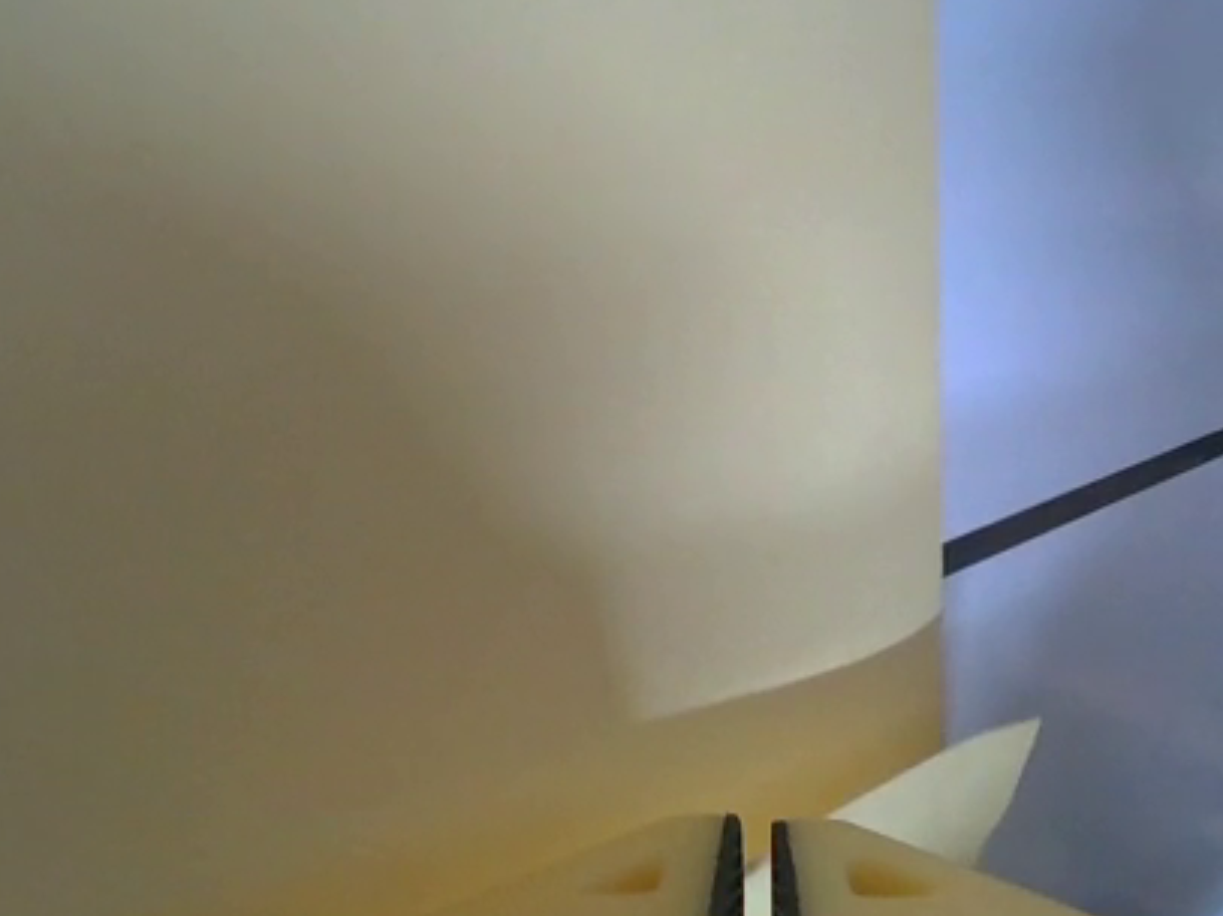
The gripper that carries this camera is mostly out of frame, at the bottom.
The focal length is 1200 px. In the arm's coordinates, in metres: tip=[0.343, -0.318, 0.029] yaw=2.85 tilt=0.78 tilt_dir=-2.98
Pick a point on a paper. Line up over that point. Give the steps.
Paper: pixel (356, 251)
Going straight down, the gripper lands at: (624, 795)
Gap right in the image ≈ -0.023 m
Gap up in the image ≈ 0.048 m
Image right, in the arm's axes = (cos(yaw), sin(yaw)) = (cos(2.85), sin(2.85)) = (-0.958, 0.287)
Image up, in the arm's axes = (-sin(yaw), cos(yaw)) = (-0.287, -0.958)
Move = gap right × image right + gap up × image up = -0.023 × (-0.958, 0.287) + 0.048 × (-0.287, -0.958) = (0.008, -0.053) m
Target = tip + move = (0.343, -0.318) + (0.008, -0.053) = (0.351, -0.371) m
Distance to move = √(0.008² + (-0.053)²) = 0.054 m
Lined up before moving (within 0.02 m)? 0.054 ≥ 0.02, so no
